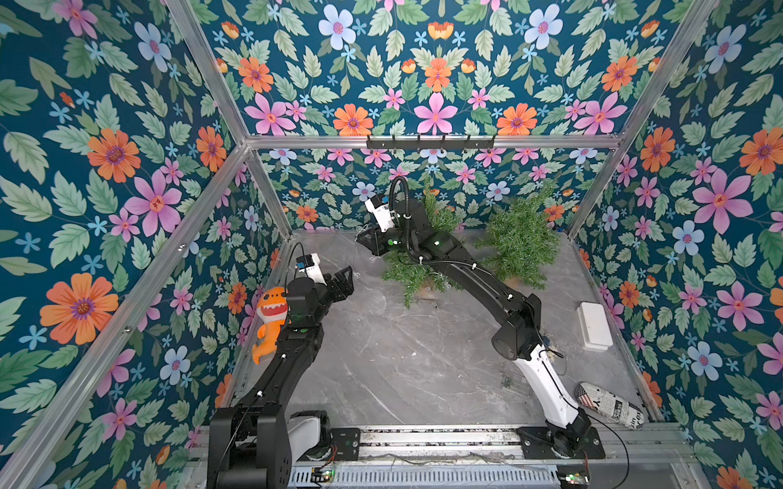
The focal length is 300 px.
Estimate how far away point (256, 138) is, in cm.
94.8
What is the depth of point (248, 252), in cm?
102.0
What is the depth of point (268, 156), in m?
1.003
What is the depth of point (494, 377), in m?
0.864
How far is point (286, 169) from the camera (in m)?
1.043
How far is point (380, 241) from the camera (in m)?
0.737
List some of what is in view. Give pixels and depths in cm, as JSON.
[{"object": "black hook rail", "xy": [372, 144], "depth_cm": 93.3}]
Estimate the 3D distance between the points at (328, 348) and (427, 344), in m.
0.305
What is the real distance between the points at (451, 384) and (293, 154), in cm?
88.6
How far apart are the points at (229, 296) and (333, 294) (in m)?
0.393
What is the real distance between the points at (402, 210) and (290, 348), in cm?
35.9
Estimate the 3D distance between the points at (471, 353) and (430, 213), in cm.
44.6
